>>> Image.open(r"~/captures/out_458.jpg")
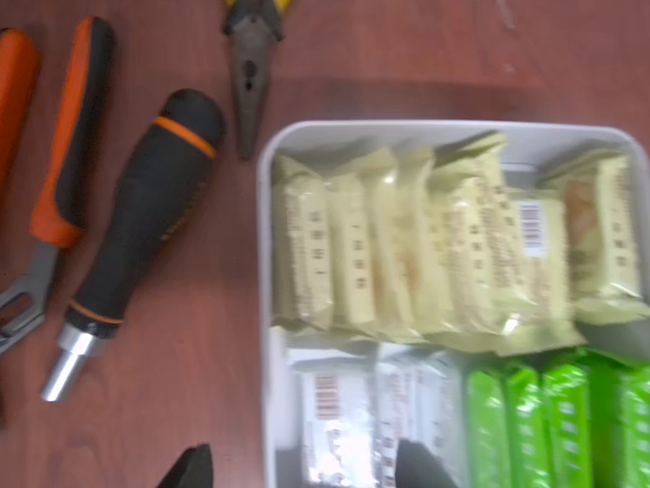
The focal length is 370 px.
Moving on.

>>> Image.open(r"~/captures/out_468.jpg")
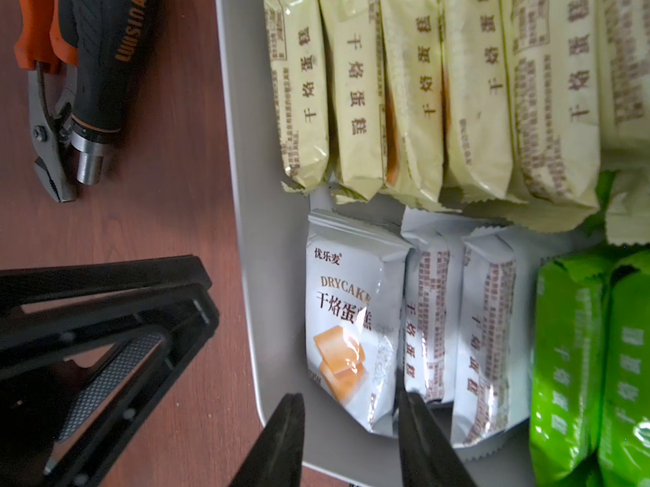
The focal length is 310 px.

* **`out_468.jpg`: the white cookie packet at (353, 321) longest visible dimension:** 74 mm.
